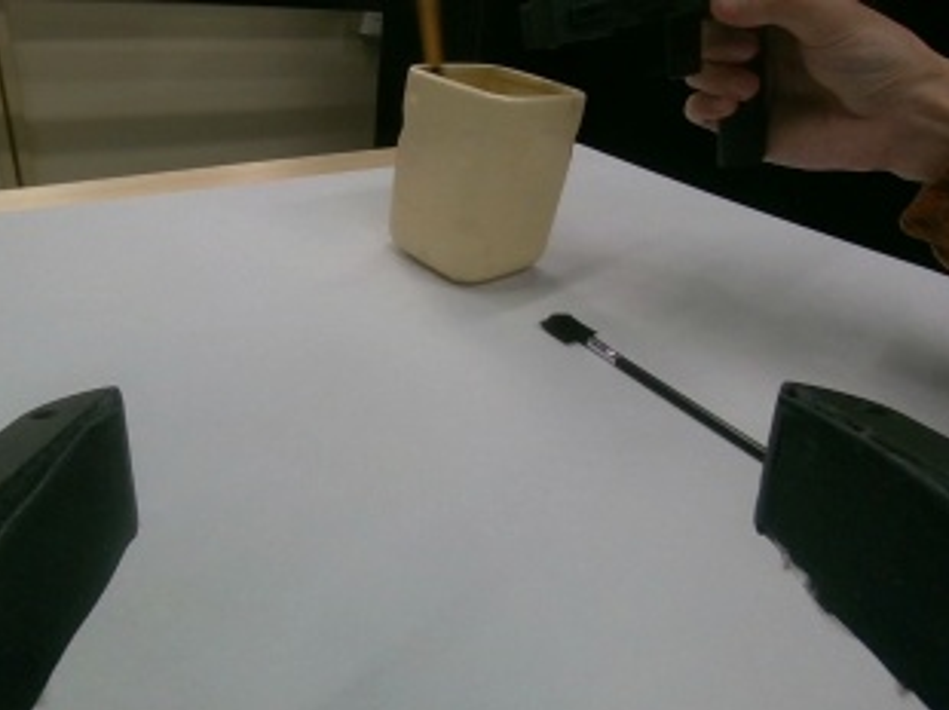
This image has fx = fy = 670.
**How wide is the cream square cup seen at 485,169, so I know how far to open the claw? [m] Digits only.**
0.099

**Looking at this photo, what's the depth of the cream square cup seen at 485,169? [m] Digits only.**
0.354

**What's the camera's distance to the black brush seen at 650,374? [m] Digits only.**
0.342

